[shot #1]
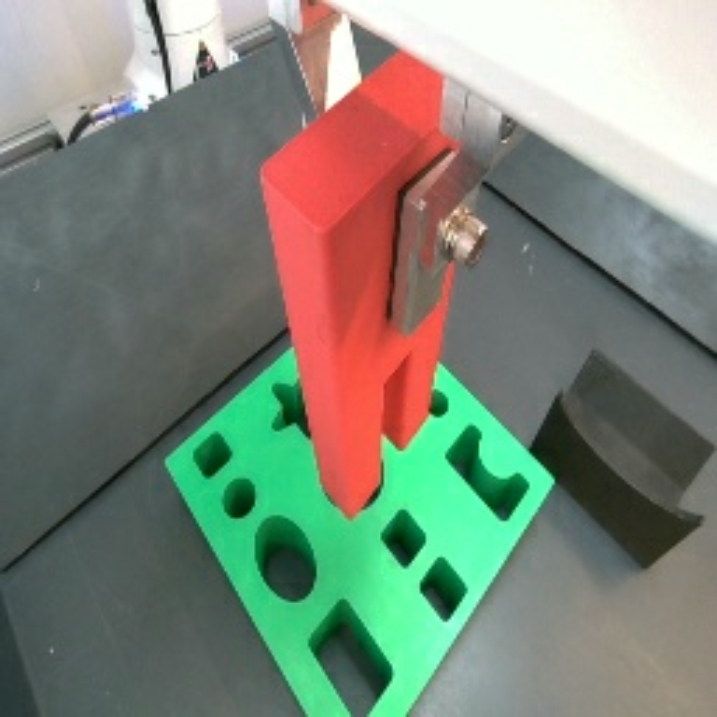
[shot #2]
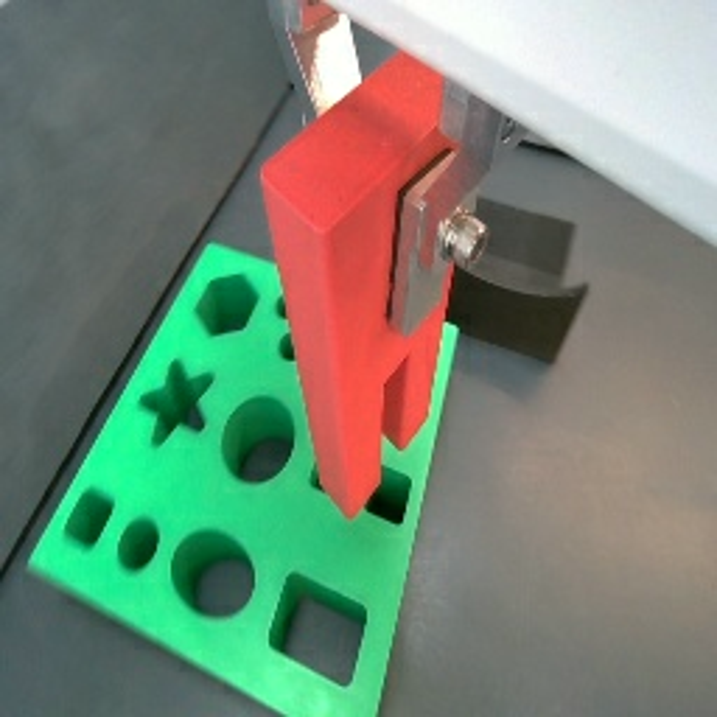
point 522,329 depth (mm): 379
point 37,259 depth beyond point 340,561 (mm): 78
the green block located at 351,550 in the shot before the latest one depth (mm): 330
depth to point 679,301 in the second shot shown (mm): 416
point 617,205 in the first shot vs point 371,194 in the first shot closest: point 371,194 in the first shot
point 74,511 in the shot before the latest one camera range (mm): 388
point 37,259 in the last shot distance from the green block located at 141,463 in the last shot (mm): 165
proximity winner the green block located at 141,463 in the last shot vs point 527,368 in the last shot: green block located at 141,463 in the last shot
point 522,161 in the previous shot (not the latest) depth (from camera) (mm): 591
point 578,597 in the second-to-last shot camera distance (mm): 363
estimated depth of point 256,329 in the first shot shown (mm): 470
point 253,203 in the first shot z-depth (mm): 455
